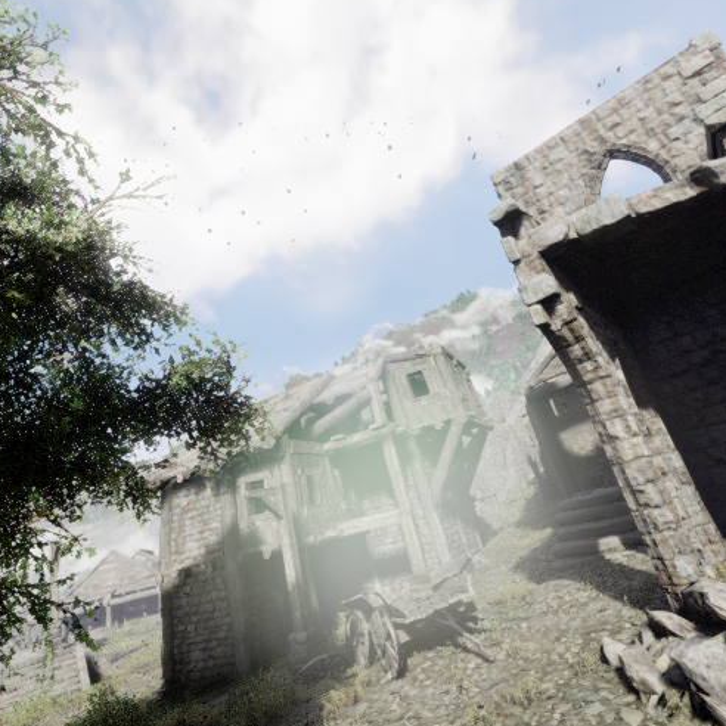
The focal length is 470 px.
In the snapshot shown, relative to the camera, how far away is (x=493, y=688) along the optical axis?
7313 millimetres

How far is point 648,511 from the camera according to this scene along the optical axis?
7.29 meters

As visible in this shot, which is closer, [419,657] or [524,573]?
[419,657]

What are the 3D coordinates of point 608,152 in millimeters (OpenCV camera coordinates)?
(6623, -5726, 12813)

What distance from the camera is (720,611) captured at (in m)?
5.69

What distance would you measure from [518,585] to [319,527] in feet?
19.8

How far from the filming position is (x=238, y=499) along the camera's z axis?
15103mm

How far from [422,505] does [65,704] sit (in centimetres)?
1576

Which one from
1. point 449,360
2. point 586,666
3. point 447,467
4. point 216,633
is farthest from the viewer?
point 449,360

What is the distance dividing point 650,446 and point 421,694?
554cm

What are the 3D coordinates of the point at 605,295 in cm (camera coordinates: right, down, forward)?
(538, -152, 1074)

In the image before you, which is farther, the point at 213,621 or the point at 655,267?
the point at 213,621

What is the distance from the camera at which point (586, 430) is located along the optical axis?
22.9 m

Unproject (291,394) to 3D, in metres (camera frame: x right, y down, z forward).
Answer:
(-3.16, 1.34, 20.37)

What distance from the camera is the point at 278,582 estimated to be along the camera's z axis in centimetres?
1576

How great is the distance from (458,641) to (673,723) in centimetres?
524

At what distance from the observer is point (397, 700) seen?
795 centimetres

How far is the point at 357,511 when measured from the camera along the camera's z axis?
17.8m

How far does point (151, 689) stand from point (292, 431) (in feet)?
34.8

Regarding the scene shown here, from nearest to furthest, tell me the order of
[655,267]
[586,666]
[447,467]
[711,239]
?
[586,666]
[711,239]
[655,267]
[447,467]

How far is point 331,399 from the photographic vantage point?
1680 centimetres

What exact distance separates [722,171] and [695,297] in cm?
505

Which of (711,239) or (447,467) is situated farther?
(447,467)
